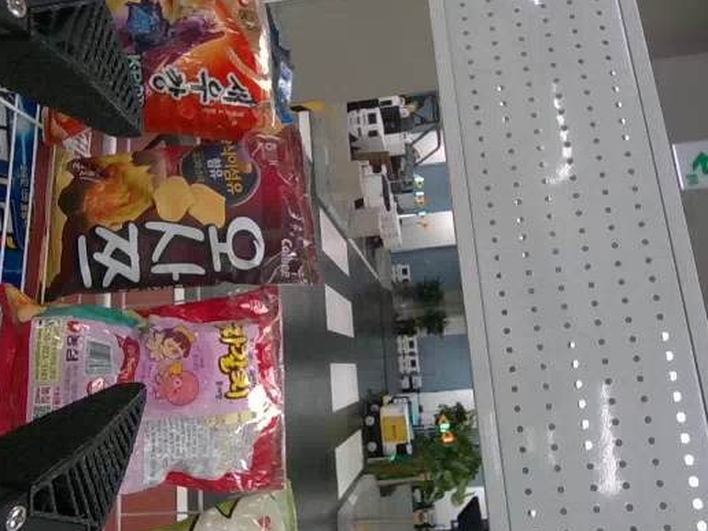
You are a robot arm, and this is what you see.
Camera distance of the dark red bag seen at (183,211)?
around 0.449 metres
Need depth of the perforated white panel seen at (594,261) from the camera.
around 0.468 metres
